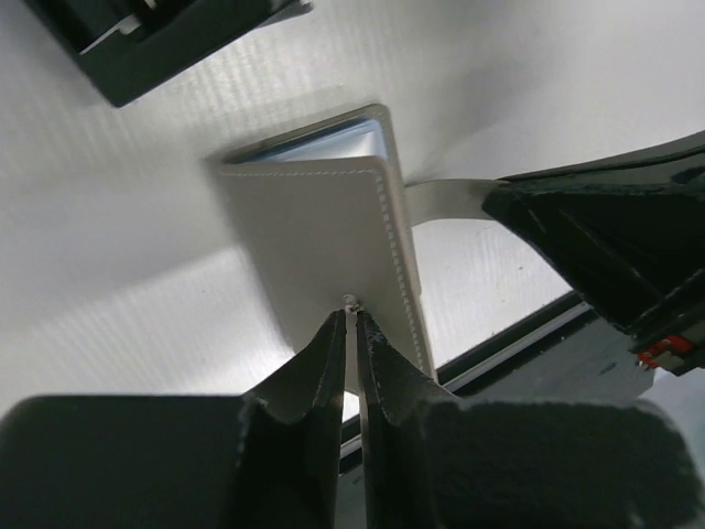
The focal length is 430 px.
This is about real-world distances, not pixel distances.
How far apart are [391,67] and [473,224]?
0.099 m

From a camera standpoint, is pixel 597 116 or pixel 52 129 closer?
pixel 52 129

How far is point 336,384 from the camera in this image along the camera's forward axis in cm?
9.1

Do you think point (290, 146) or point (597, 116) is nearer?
point (290, 146)

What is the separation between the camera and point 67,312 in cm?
16.6

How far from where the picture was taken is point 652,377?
411mm

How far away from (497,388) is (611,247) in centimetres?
17.1

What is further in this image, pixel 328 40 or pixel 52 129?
pixel 328 40

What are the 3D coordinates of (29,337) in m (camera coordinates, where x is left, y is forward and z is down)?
(0.121, 0.164, 0.023)

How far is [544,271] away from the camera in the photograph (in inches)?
11.23

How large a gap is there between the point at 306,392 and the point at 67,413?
0.050 meters

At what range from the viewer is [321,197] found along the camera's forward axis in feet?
0.453

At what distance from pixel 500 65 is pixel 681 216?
114mm

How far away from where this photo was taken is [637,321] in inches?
6.38

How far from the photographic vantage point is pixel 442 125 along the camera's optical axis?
0.676 feet

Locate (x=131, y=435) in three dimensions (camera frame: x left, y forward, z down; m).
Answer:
(0.015, 0.031, 0.011)

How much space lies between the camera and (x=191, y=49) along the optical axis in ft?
0.369

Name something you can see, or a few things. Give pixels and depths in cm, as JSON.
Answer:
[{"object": "grey wallet", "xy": [315, 231], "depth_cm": 15.0}]
